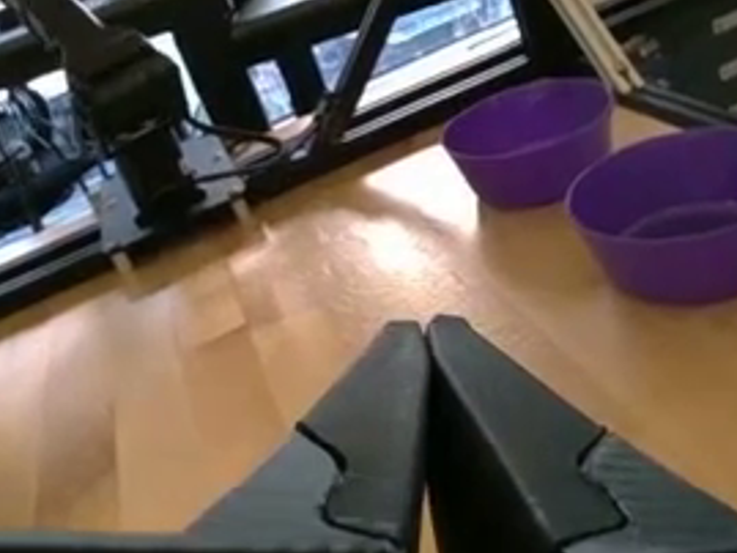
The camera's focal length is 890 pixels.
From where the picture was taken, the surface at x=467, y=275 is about 558 mm away.
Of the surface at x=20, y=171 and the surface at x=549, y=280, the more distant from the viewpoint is the surface at x=20, y=171.
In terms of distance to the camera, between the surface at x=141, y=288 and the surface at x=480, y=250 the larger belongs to the surface at x=141, y=288.
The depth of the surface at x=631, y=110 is 698 mm.
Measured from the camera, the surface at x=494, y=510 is 73 mm away.
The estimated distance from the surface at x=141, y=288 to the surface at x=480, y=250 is 286 mm.
